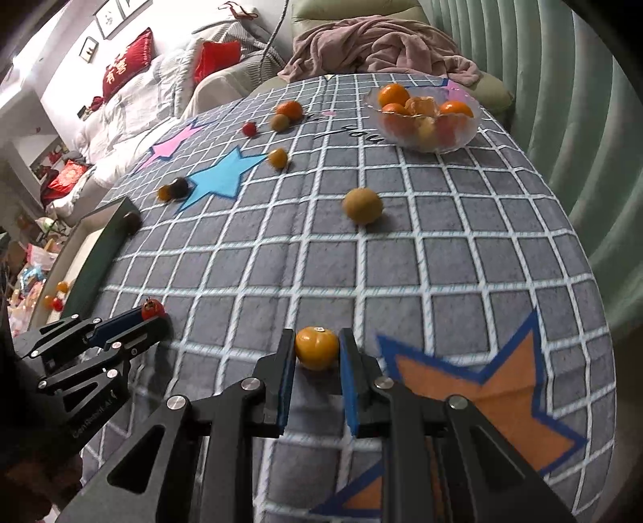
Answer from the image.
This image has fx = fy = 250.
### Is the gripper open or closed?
The nearest gripper is partly open, with its jaws on either side of a small orange-yellow fruit.

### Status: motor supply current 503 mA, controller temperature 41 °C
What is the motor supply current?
503 mA

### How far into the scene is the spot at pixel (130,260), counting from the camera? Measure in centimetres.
22.1 cm

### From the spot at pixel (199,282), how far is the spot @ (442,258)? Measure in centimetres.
17.5 cm

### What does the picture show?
A robot gripper reaches over a grey checked tablecloth with star shapes, scattered small fruits and a clear bowl of fruit, in a room with sofa-like seating and red cushions.

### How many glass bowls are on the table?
There is one glass bowl on the table.

